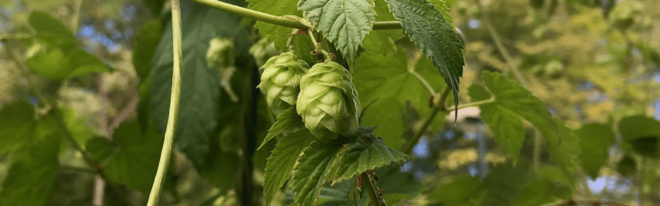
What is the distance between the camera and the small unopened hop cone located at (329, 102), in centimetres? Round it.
About 20 centimetres from the camera.
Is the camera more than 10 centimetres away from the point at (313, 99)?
yep
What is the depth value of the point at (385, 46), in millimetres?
I'd estimate 278 millimetres.
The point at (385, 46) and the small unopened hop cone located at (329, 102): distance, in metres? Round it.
It comes to 0.09 metres.
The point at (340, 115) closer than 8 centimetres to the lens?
nope
